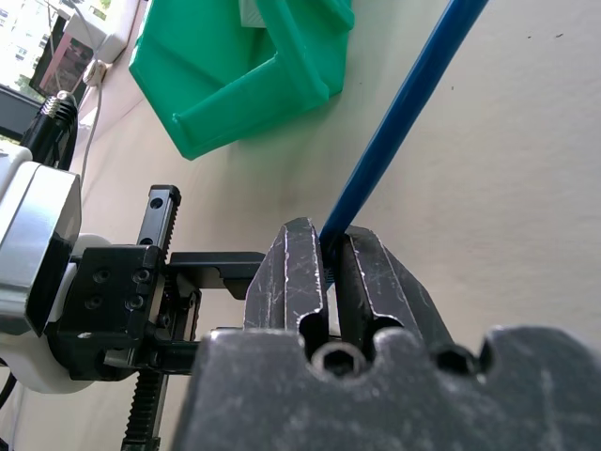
**What's the depth to the point at column 412, row 34, in m? Tell me briefly.**
That's 0.170 meters.

**Please tell me the depth of the point at column 27, row 372 as seen from the camera. Give it in m. Tell me briefly.**
The depth is 0.119 meters.

**I want to know how far the point at column 506, row 101 is from the camera. Give it in m. Tell me briefly.**
Somewhere near 0.128 meters.

